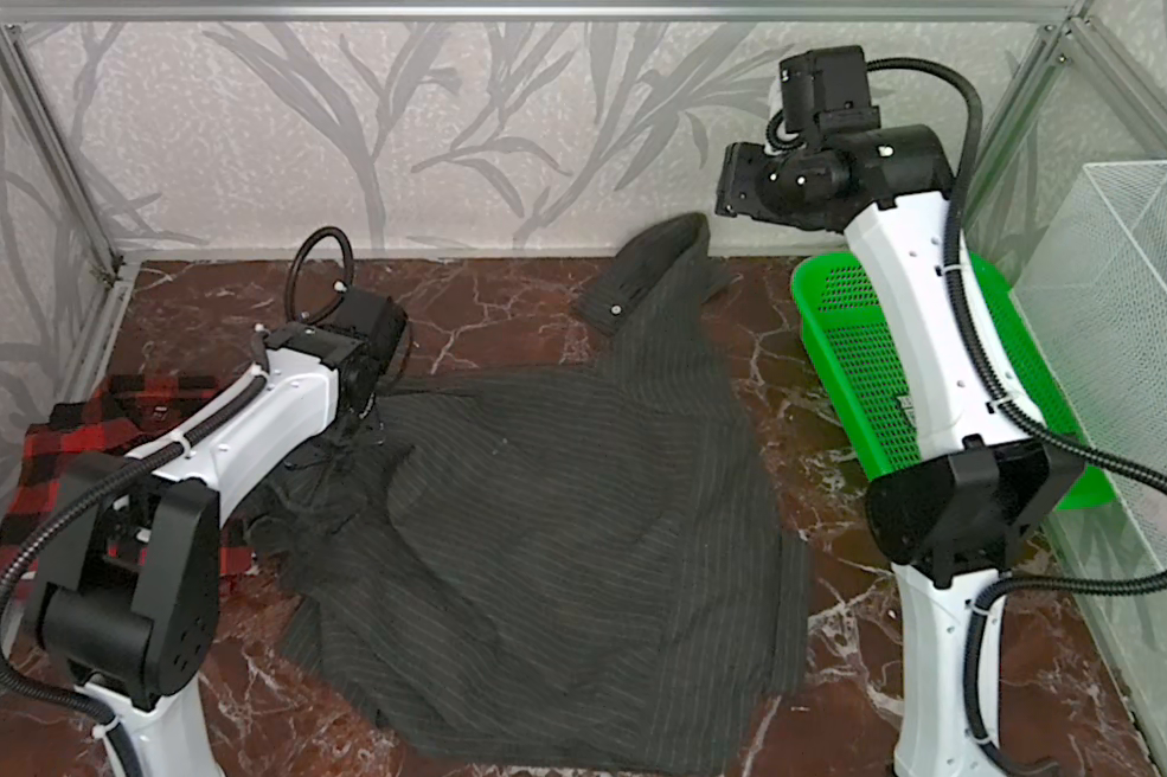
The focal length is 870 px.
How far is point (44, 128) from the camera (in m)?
1.08
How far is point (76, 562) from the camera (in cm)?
50.2
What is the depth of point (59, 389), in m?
1.17
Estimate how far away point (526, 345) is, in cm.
115.2
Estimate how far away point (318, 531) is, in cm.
94.8
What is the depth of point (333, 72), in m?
1.07
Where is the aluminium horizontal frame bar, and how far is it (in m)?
(15, 10), 0.967 m
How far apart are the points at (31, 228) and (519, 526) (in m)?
0.72
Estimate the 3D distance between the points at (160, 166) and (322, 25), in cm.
31.9
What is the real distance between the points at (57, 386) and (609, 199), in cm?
79.4
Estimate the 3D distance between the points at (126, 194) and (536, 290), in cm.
58.4
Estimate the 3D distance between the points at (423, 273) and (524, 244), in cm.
16.1
